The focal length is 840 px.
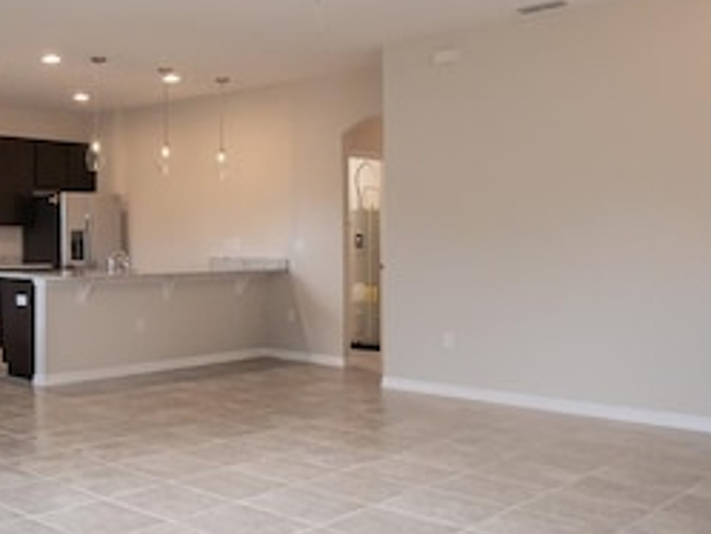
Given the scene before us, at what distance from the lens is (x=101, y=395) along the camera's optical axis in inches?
246

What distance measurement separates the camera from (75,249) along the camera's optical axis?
933 centimetres

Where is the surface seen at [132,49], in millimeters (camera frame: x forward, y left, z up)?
(6730, 1865, 1808)

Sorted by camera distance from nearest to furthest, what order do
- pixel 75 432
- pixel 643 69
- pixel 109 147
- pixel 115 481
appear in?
1. pixel 115 481
2. pixel 75 432
3. pixel 643 69
4. pixel 109 147

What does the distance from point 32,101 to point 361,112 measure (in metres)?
3.83

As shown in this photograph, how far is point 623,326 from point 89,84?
537 cm

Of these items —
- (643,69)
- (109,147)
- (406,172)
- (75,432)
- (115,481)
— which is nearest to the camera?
(115,481)

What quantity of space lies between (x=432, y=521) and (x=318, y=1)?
11.3 feet

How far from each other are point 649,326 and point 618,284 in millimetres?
335

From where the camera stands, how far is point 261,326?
8721 millimetres

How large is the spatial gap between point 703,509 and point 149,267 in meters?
7.04

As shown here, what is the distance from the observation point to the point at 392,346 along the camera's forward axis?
7.08m

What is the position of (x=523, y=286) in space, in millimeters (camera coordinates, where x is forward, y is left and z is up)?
(6440, -1157, -139)

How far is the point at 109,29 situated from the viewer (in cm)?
604

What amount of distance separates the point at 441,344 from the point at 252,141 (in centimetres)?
326

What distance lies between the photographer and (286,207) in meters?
8.59

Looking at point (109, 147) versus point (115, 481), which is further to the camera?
point (109, 147)

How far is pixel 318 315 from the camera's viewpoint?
8.36 meters

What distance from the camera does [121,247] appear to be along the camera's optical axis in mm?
9932

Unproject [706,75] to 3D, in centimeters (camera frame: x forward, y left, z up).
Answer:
(570, -210, 119)

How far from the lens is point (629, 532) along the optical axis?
3705 millimetres

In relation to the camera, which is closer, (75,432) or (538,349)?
(75,432)

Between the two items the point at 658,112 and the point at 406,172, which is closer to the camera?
the point at 658,112
